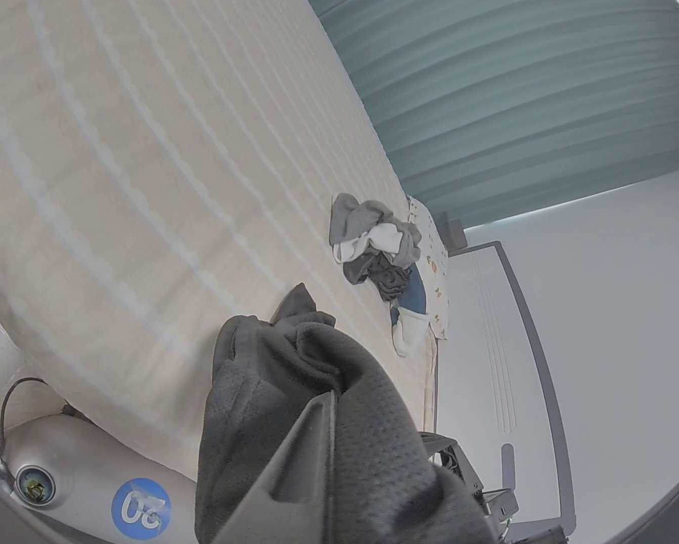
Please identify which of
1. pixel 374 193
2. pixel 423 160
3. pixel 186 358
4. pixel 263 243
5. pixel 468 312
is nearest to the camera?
pixel 186 358

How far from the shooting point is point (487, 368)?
0.902 m

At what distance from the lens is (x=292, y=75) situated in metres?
0.569

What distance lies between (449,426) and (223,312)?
88.1 cm

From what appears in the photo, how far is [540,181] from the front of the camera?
1445 mm

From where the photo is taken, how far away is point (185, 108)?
27.6cm

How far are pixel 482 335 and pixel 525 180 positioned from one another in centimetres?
117.9

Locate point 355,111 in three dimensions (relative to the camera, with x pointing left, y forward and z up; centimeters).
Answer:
(-6.8, 102.0, 69.2)

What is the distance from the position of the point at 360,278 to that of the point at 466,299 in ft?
2.821

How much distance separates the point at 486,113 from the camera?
130.3 cm

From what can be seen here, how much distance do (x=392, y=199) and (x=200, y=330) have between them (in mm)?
1024

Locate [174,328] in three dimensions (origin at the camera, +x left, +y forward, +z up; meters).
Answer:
(0.160, 0.227, -0.055)

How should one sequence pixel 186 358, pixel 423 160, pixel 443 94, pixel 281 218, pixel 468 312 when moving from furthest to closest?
pixel 423 160
pixel 443 94
pixel 468 312
pixel 281 218
pixel 186 358

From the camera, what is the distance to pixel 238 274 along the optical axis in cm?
31.5

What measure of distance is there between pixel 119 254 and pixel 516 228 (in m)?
1.904

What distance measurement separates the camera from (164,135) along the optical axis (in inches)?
9.73

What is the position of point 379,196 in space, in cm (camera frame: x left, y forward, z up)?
(-15.2, 97.0, 28.5)

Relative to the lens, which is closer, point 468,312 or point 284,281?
point 284,281

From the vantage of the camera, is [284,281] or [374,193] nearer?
[284,281]

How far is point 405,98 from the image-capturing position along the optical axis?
1393 mm

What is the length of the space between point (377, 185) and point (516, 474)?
3.615ft

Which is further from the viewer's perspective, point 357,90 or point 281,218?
point 357,90

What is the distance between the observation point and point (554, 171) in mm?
1369
